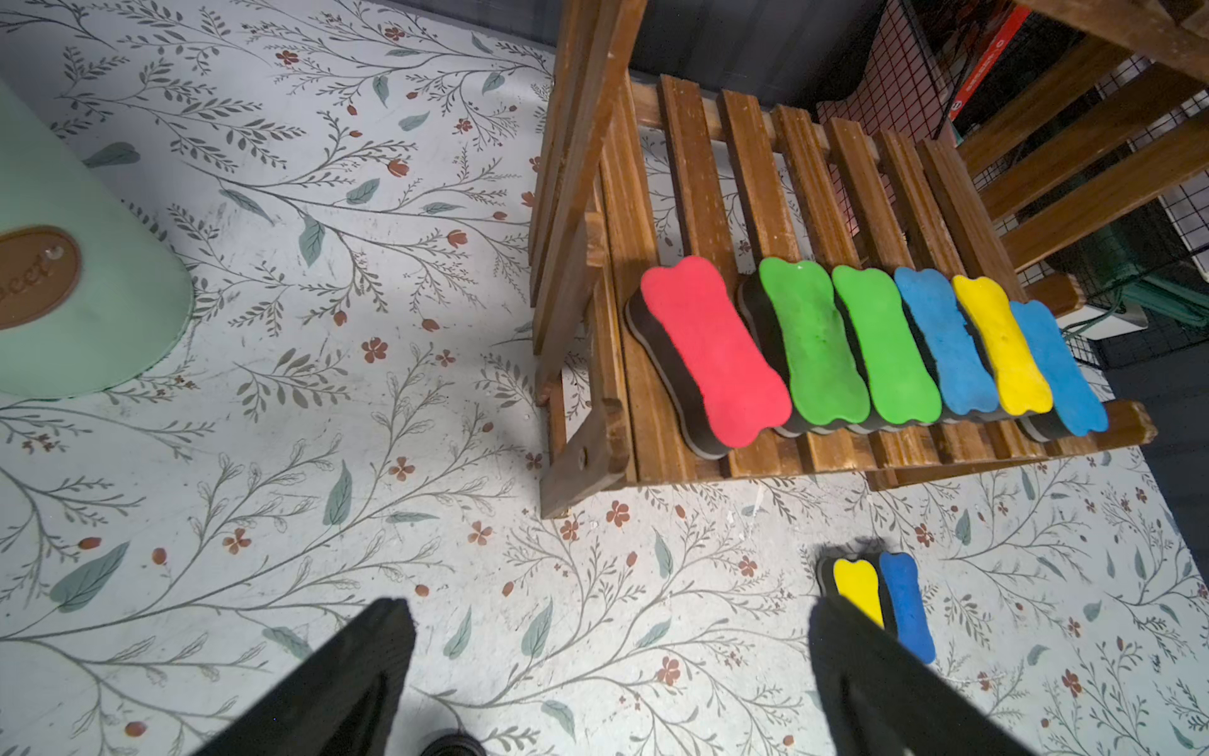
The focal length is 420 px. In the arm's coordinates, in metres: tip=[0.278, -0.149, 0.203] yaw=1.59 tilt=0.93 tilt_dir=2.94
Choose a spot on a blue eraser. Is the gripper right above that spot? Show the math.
Blue eraser: pixel (967, 384)
Where the gripper would land: (518, 595)
Offset right in the image ≈ 0.172 m
Offset up in the image ≈ 0.080 m
Image right, in the arm's axes = (cos(yaw), sin(yaw)) = (cos(1.59), sin(1.59)) = (-0.019, 1.000)
Image up, in the arm's axes = (-sin(yaw), cos(yaw)) = (-1.000, -0.019)
Move = offset right · image right + offset up · image up = 0.172 · (-0.019, 1.000) + 0.080 · (-1.000, -0.019) = (-0.083, 0.170) m
Target = tip + move = (0.278, -0.149) + (-0.083, 0.170) = (0.195, 0.021) m
Length of the move = √((-0.083)² + 0.170²) = 0.189 m
Lined up (within 0.02 m)? 0.189 ≥ 0.02, so no
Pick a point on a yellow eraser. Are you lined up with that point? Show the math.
Yellow eraser: pixel (1026, 395)
Where the gripper would land: (518, 595)
Offset right in the image ≈ 0.207 m
Offset up in the image ≈ 0.079 m
Image right, in the arm's axes = (cos(yaw), sin(yaw)) = (cos(1.59), sin(1.59)) = (-0.019, 1.000)
Image up, in the arm's axes = (-sin(yaw), cos(yaw)) = (-1.000, -0.019)
Move = offset right · image right + offset up · image up = 0.207 · (-0.019, 1.000) + 0.079 · (-1.000, -0.019) = (-0.083, 0.205) m
Target = tip + move = (0.278, -0.149) + (-0.083, 0.205) = (0.195, 0.056) m
Length of the move = √((-0.083)² + 0.205²) = 0.221 m
Lined up (within 0.02 m)? 0.221 ≥ 0.02, so no
